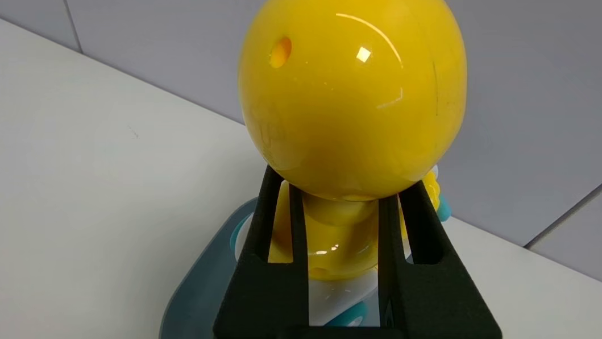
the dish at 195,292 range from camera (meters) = 0.198
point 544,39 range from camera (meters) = 0.180
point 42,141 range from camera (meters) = 0.272
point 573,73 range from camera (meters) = 0.184
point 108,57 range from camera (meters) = 0.339
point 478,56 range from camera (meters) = 0.199
